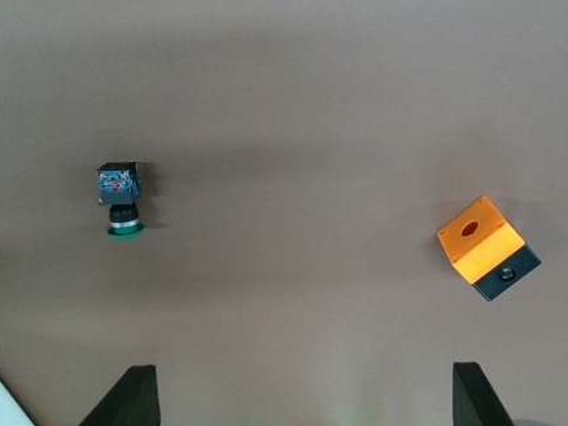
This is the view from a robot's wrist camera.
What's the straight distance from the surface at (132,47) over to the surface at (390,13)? Approx. 25.7 cm.
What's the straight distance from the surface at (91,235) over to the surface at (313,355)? Approx. 30.6 cm.
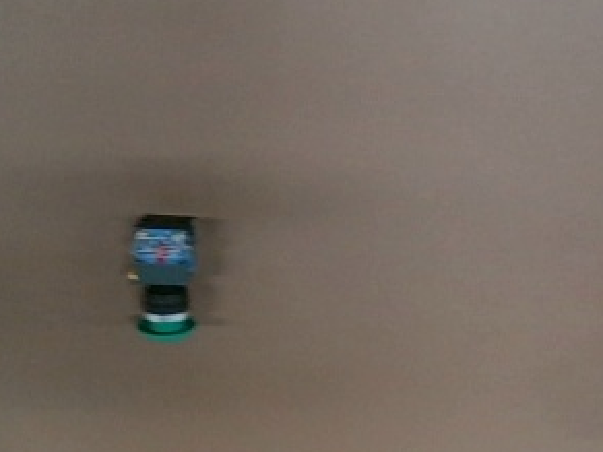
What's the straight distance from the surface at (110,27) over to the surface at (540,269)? Approx. 31.3 cm.
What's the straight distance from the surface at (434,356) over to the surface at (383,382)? Approx. 4.2 cm.
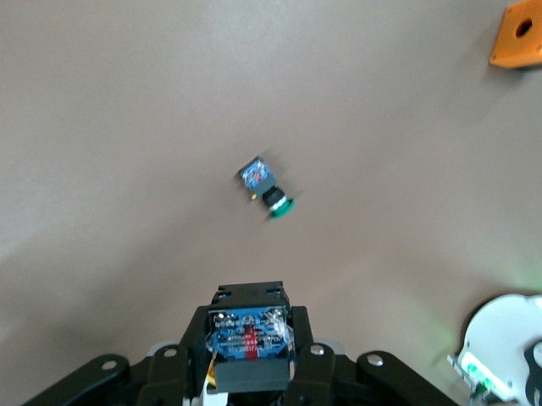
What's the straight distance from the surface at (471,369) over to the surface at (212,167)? Approx. 54.9 cm.
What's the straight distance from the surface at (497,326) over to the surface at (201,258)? Approx. 48.4 cm.
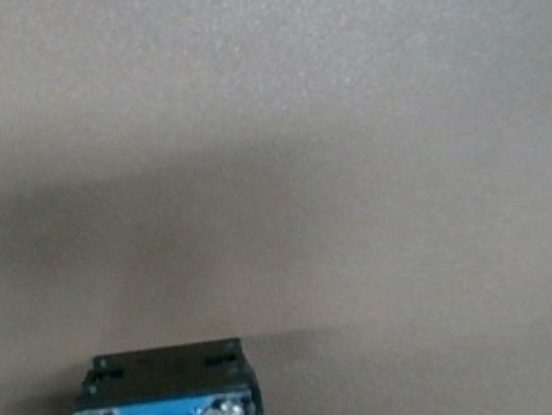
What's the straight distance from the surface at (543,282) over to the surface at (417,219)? Approx. 3.0 cm.
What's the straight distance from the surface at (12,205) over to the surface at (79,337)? Approx. 3.1 cm.
